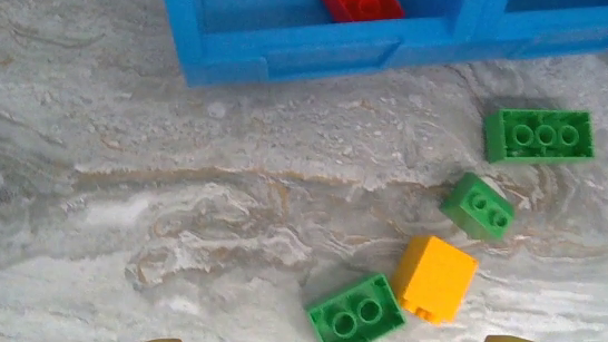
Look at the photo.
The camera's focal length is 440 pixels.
**How wide is the orange brick at (437, 277), for grasping purposes?**
My estimate is 42 mm.

**Give me the depth of the blue tray at (332, 47).**
That's 221 mm.

